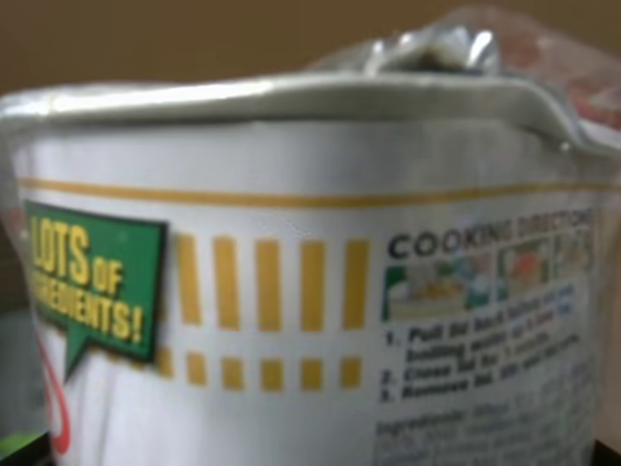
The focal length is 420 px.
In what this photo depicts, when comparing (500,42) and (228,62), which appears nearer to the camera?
(228,62)

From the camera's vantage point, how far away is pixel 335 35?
0.559 meters

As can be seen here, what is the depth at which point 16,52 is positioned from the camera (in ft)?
1.679

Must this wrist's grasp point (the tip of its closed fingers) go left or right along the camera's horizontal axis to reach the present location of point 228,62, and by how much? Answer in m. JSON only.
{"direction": "left", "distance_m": 0.112}

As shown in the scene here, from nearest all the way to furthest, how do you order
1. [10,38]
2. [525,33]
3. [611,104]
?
[10,38] < [525,33] < [611,104]

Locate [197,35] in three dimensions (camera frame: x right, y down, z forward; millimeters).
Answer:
(-143, -249, 532)

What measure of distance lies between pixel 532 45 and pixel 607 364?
0.466 metres

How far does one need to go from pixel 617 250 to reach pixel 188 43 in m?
0.628

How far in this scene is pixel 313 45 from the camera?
0.566 metres

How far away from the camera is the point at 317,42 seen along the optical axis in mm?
564

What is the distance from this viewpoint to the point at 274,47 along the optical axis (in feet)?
1.838

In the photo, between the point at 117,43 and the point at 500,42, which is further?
the point at 500,42

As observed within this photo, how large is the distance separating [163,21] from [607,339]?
2.190 feet

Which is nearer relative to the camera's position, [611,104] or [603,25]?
[603,25]

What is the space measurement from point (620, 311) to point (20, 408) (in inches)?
28.24

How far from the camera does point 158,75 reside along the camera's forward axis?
56.3cm

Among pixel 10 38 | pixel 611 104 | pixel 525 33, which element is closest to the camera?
pixel 10 38

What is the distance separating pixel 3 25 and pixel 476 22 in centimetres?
59.6

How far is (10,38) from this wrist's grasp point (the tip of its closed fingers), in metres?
0.599

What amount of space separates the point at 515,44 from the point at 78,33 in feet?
1.979

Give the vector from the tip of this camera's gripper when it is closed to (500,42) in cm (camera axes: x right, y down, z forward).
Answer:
(28.1, -31.9, 52.1)

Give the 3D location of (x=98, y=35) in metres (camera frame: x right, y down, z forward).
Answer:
(-0.256, -0.239, 0.511)

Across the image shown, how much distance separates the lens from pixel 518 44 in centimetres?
62.6

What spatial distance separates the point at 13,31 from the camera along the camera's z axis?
1.627 feet

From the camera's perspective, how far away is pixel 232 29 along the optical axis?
533 mm

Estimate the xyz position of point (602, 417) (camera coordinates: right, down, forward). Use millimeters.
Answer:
(331, 209, 463)
